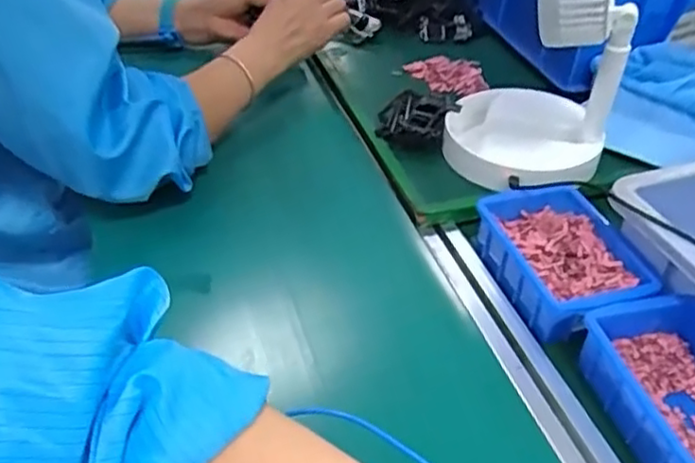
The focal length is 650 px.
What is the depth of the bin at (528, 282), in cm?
56.5
